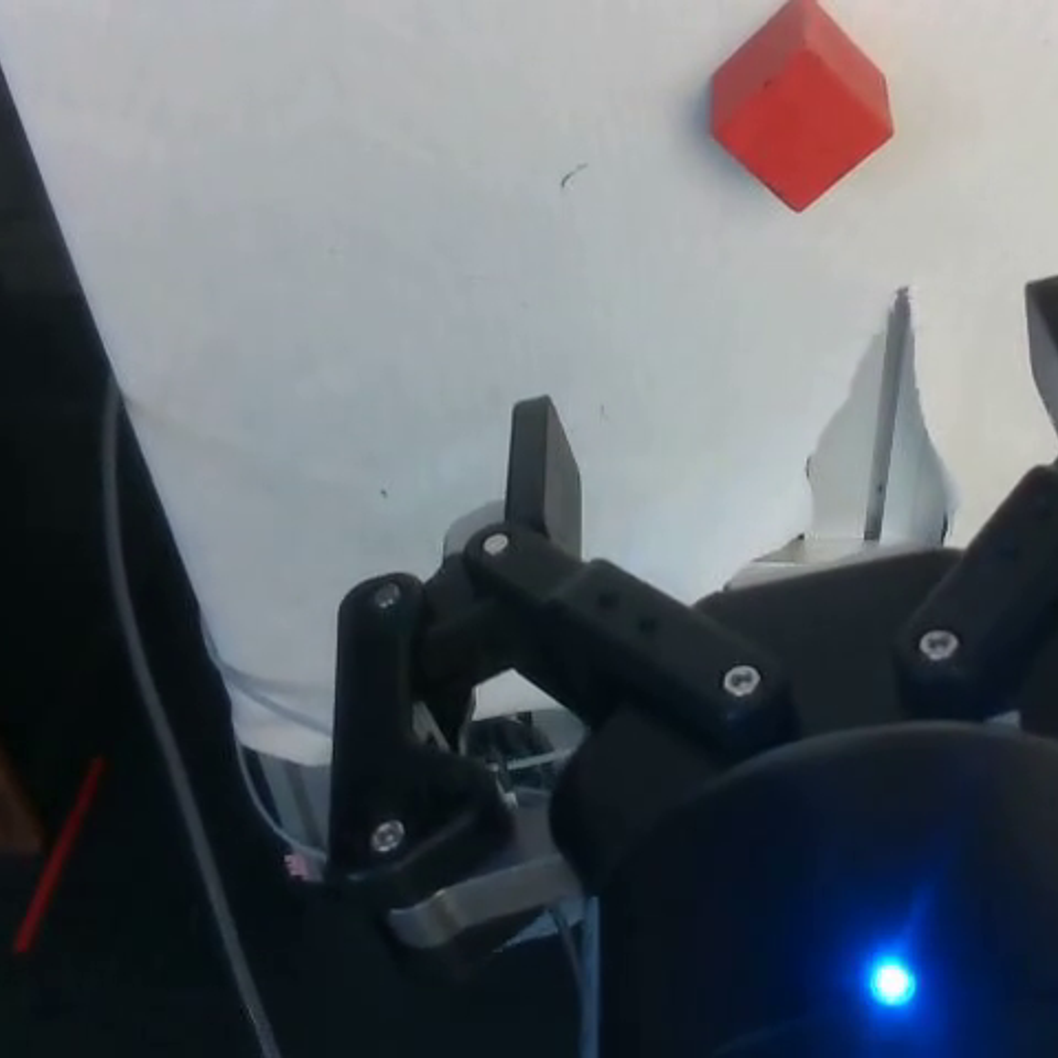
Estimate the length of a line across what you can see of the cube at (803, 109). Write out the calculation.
Actual span ≈ 6.9 cm
Edges: (741, 44), (857, 166)
Apparent span = √((857 - 741)² + (166 - 44)²) = 168 px
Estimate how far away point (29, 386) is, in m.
1.461
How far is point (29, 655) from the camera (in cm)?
116.6
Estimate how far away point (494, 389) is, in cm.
66.0
